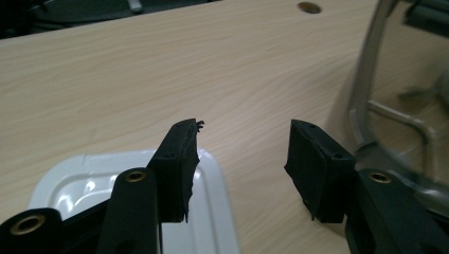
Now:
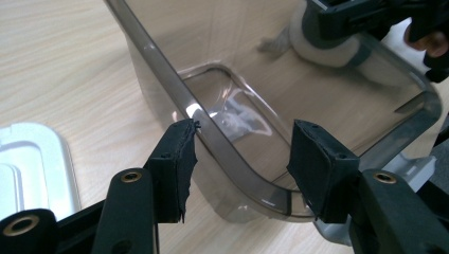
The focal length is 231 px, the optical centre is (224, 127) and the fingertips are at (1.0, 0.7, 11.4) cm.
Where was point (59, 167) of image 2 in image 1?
[222, 197]
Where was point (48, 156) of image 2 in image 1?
[211, 183]
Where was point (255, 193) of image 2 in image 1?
out of view
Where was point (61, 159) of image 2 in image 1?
[223, 188]
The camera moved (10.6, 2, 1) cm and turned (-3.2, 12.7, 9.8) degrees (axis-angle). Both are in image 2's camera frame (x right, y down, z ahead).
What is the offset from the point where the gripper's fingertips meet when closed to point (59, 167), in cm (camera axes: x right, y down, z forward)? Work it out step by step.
In image 1: (222, 197)
Lens distortion: small
Without the rotation = (222, 197) rotated by (3.2, -12.7, -9.8) degrees = (182, 188)
Disparity in x = 182 - 59 = 123 px
Pixels from centre = 182 - 224 = -42 px
Depth = (focal length * move right - pixels from centre * move ahead) / disparity = (231 * 10.6 - (-42) * 1) / 123 = (2448.6 - (-42)) / 123 = 2490.6 / 123 = 20.2 cm
Right of the camera ≈ -14.6 cm
Down from the camera ≈ 3.6 cm
Offset = (right, down, depth) - fingertips = (-14.6, 3.6, 20.2) - (1.0, 0.7, 11.4) = (-15.6, 2.9, 8.8) cm
Between the fingers? no
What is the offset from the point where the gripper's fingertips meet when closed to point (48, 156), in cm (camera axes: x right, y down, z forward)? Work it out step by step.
In image 1: (211, 183)
Lens distortion: small
Without the rotation = (211, 183) rotated by (3.2, -12.7, -9.8) degrees = (168, 177)
Disparity in x = 168 - 48 = 120 px
Pixels from centre = 168 - 224 = -56 px
Depth = (focal length * move right - pixels from centre * move ahead) / disparity = (231 * 10.6 - (-56) * 1) / 120 = (2448.6 - (-56)) / 120 = 2504.6 / 120 = 20.9 cm
Right of the camera ≈ -16.2 cm
Down from the camera ≈ 2.7 cm
Offset = (right, down, depth) - fingertips = (-16.2, 2.7, 20.9) - (1.0, 0.7, 11.4) = (-17.2, 2.0, 9.5) cm
Between the fingers? no
